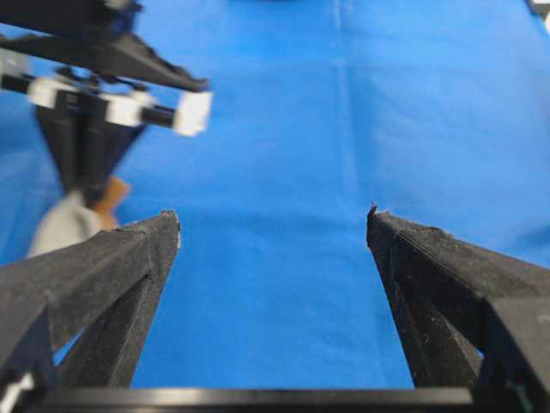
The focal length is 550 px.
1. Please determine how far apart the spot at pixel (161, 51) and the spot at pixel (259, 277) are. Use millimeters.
It comes to 265mm.
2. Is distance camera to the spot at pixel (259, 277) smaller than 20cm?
no
